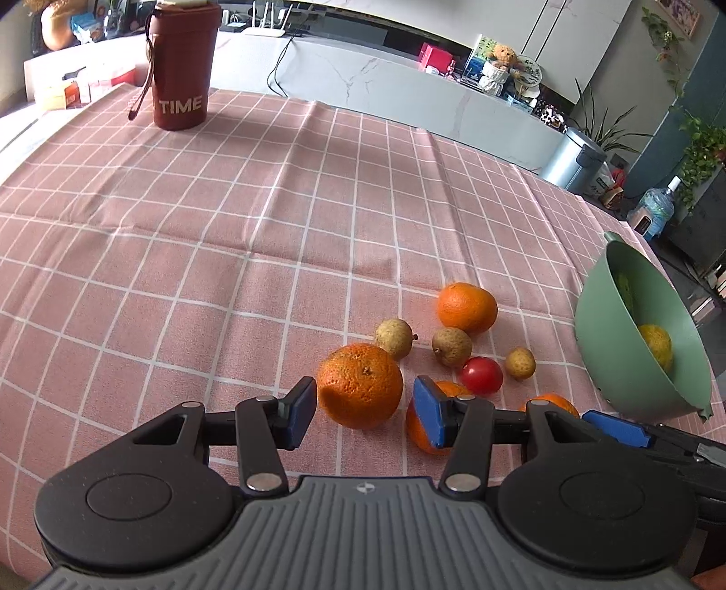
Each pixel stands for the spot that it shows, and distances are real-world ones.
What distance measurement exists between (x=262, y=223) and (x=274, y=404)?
18.5 cm

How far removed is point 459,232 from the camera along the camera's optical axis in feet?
1.061

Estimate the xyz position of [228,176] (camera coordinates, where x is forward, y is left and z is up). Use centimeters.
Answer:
(28.3, 12.8, 11.8)

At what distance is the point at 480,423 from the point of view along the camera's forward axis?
85 millimetres

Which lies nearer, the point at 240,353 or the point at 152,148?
the point at 240,353

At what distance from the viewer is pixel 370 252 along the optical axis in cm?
26.8

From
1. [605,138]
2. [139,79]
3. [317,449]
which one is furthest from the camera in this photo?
[605,138]

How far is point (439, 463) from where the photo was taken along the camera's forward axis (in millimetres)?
181

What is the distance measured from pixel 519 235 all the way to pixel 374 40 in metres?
1.655

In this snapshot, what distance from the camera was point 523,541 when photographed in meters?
0.041

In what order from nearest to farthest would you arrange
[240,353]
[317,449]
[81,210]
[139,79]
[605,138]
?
1. [317,449]
2. [240,353]
3. [81,210]
4. [139,79]
5. [605,138]

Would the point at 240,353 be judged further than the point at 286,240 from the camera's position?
No

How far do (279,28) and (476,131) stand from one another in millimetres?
1126

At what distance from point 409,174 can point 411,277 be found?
16.9 centimetres

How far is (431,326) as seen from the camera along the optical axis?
241mm

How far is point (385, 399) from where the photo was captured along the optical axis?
0.162 meters

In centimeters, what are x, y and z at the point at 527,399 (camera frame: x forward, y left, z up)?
(22.6, -12.2, -7.2)

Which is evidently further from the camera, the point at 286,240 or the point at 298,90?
the point at 298,90

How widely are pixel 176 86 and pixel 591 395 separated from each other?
51.8 centimetres

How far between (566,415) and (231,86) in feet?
5.740

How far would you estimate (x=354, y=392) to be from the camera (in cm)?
15.8

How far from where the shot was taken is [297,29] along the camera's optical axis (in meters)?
1.241

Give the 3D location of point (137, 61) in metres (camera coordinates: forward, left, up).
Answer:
(1.059, 1.131, 1.204)
